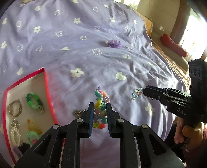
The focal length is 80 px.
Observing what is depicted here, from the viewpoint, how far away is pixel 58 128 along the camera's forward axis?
6.2 centimetres

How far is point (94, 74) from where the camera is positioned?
252 mm

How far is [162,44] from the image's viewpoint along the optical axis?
765mm

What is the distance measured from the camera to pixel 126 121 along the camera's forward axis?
2.93 inches

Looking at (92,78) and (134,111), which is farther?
(92,78)

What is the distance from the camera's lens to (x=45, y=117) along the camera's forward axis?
14.9cm

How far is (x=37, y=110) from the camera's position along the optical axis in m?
0.15

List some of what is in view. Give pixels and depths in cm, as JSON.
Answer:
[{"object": "purple fluffy scrunchie", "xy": [114, 43], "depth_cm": 36.6}, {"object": "bedspread", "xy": [77, 54], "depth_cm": 29.4}, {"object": "red-rimmed box", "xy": [46, 82], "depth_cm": 18.2}]

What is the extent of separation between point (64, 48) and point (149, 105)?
392 millimetres

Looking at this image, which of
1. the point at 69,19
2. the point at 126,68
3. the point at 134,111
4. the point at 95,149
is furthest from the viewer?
the point at 69,19

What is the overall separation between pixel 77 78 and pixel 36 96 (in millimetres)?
138

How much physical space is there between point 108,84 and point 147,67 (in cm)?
23.9

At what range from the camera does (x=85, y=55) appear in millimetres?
296

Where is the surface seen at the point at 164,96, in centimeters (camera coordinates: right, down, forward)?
(11.6, 2.0, 10.8)

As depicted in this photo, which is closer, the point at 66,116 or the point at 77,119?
the point at 77,119

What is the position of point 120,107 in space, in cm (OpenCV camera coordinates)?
(5.3, 5.8, 19.5)

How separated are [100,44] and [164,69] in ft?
1.63

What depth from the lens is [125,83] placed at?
252 millimetres
